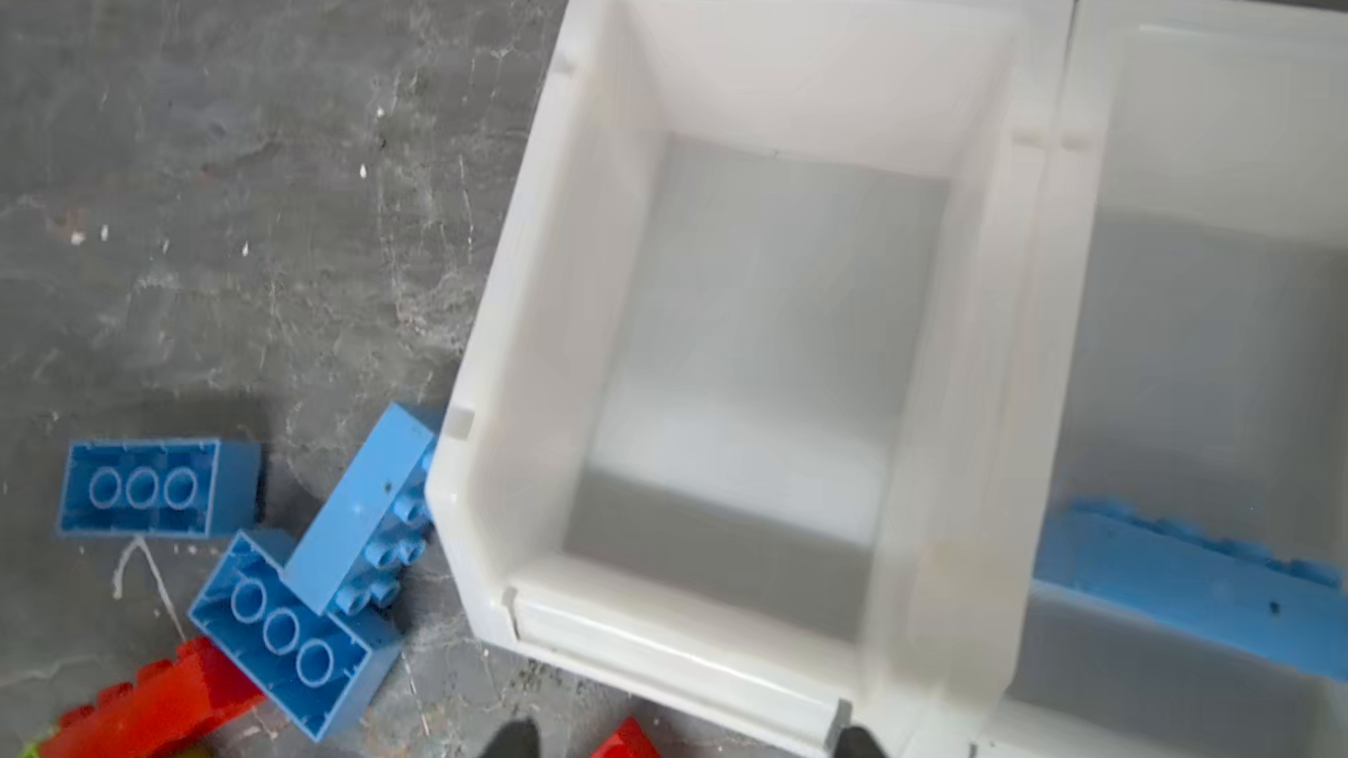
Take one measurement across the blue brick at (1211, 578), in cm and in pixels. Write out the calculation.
Physical size ≈ 2.4 cm
Edge pixels: (1193, 640), (1223, 539)
Size in the image = √((1223 − 1193)² + (640 − 539)²) = 105 px
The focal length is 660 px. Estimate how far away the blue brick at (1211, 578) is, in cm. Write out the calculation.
Distance = focal length × physical size ÷ size in the image = 660 × 2.4 ÷ 105 = 15.1 cm
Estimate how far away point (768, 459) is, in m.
0.22
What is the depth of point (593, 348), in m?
0.21
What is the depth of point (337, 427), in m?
0.25
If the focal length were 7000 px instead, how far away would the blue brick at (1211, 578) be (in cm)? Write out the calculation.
Distance = focal length × physical size ÷ size in the image = 7000 × 2.4 ÷ 105 = 160.0 cm
